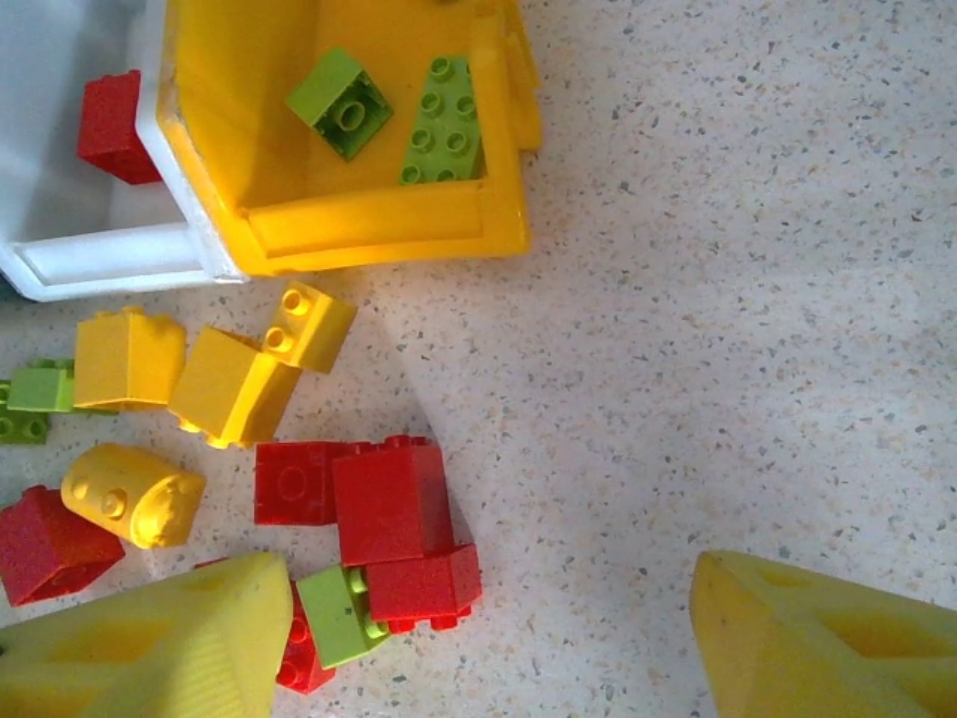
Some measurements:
1. With respect to the red lego at (118,126), is the green brick at (337,614) on the right or the left as seen in the photo?
right
2. The red bricks at (392,501) doesn't move. Which way, right or left, does the red lego at (118,126) need to travel in the image to reach it?
right
3. Considering only the image's vertical axis, to reach the green brick at (337,614), which way does the red lego at (118,126) need to move?
down
4. Determine which of the white bin at (90,262) and the yellow bricks at (232,386) is closer to the gripper's fingertips and name it.
the yellow bricks
